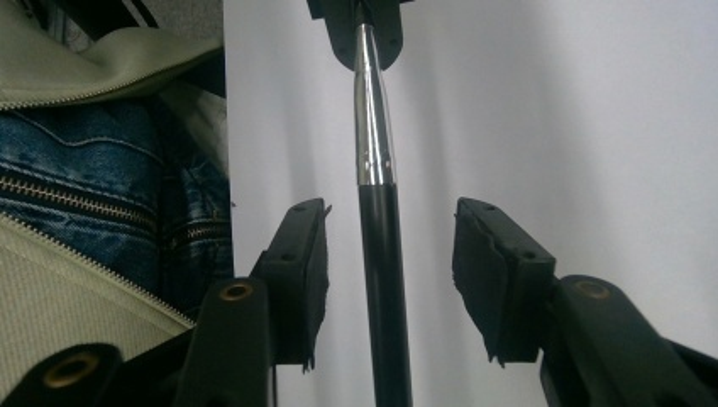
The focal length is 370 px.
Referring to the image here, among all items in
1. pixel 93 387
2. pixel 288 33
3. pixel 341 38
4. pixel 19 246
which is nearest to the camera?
pixel 93 387

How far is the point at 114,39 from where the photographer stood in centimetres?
33.1

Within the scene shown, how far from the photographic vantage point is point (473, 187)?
19.6 cm

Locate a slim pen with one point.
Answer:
(373,128)

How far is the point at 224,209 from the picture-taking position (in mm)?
274

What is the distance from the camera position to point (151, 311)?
203 millimetres

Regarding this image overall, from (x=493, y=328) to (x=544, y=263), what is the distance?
0.019 meters

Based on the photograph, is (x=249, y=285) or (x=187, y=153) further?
(x=187, y=153)

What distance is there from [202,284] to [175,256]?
26 millimetres

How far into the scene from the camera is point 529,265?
2.74 inches

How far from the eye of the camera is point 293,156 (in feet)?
0.690

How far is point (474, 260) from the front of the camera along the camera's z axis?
88 millimetres

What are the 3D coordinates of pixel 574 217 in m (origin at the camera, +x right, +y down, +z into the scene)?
(0.111, 0.008, 0.188)

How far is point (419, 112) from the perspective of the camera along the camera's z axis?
0.677 feet

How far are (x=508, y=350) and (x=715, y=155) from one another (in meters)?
0.193

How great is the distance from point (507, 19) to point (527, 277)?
7.52 inches

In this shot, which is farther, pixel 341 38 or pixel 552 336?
pixel 341 38

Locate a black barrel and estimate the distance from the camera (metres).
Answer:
[385,255], 0.084 metres

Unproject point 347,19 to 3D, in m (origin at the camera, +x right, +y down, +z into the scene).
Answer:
(-0.003, -0.046, 0.093)
